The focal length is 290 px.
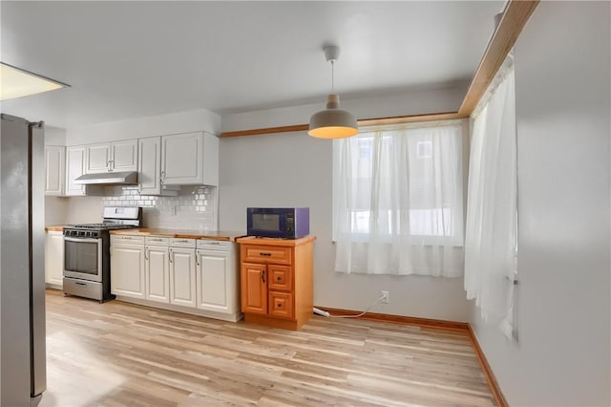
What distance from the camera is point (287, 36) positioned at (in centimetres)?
205

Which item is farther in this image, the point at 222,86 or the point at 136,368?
the point at 222,86

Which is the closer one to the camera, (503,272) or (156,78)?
(503,272)

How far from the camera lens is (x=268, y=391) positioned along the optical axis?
6.52 feet

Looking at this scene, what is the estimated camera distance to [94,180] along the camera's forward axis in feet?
13.4

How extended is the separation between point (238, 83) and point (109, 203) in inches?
125

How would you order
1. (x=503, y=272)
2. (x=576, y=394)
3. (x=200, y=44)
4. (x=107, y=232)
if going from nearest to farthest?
1. (x=576, y=394)
2. (x=503, y=272)
3. (x=200, y=44)
4. (x=107, y=232)

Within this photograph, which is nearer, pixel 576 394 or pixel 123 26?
pixel 576 394

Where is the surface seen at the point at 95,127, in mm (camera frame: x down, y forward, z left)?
(-1115, 4316, 3080)

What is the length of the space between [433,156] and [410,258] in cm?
108

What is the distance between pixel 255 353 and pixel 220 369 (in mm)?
338

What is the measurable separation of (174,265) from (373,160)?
2.55 meters

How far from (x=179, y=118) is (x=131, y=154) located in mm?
896

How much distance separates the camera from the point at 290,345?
264cm

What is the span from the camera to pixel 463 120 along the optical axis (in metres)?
2.91

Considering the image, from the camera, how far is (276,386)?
2039 millimetres

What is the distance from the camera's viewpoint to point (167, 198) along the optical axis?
4.19 m

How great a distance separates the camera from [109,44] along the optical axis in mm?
2141

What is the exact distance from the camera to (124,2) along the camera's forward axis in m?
1.69

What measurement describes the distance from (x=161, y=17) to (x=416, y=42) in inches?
68.2

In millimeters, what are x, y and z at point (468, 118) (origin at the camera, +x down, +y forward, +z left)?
(-832, 2891, -1602)

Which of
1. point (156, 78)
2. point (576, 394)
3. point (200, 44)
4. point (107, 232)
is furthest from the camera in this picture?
point (107, 232)

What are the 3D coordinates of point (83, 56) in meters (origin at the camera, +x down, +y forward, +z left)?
(-1.16, 2.32, 1.75)
